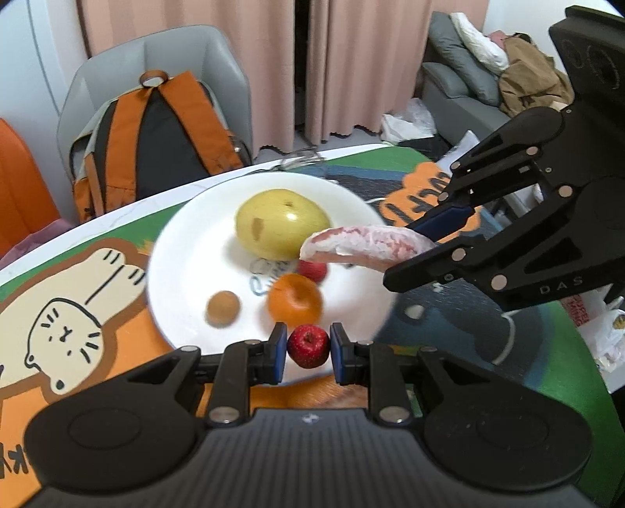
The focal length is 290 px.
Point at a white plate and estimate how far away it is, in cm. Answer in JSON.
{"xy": [198, 258], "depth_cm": 25.3}
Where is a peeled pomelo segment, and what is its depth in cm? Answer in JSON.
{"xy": [376, 247], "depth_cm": 15.5}
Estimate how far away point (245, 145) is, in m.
0.584
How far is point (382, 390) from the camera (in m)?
0.075
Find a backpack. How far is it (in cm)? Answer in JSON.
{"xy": [155, 140], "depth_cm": 46.3}
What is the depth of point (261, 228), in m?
0.223
